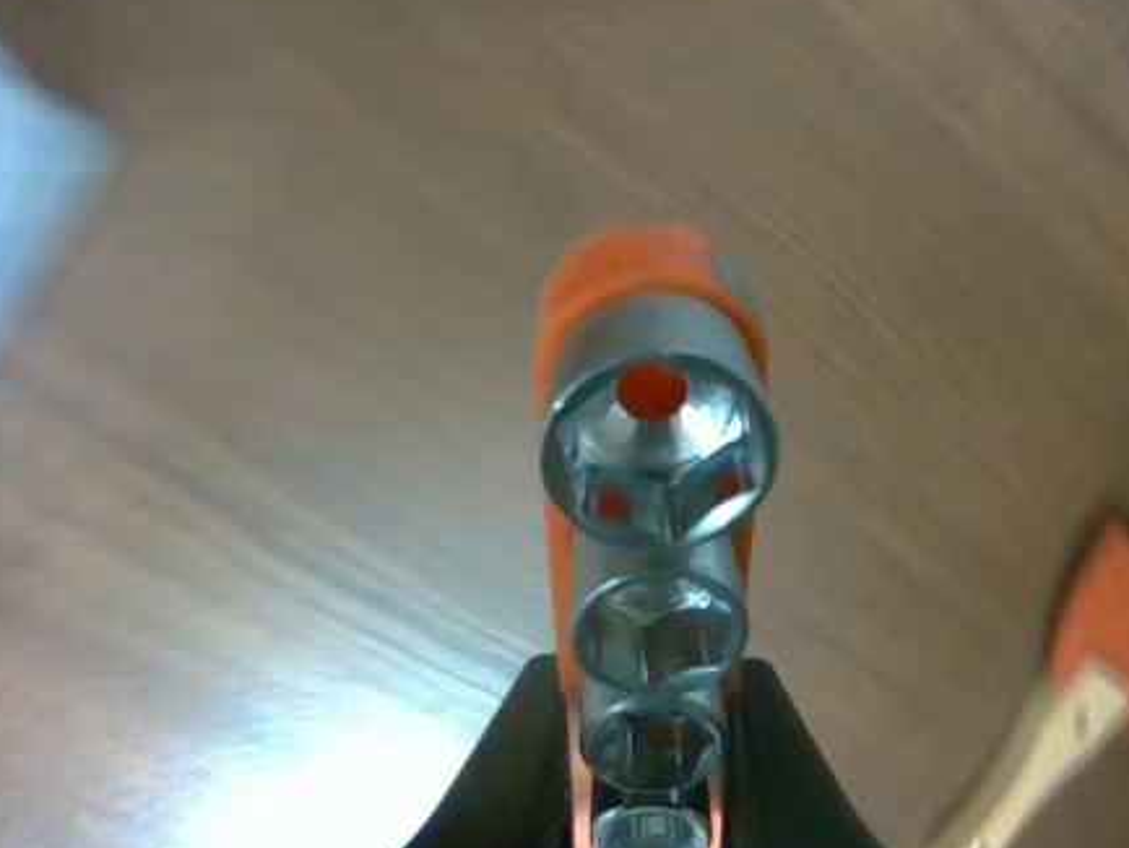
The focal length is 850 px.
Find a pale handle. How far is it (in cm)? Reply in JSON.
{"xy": [1073, 719], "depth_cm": 37.6}
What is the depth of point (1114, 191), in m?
0.346
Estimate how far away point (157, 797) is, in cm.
28.6
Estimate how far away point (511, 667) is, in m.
0.313
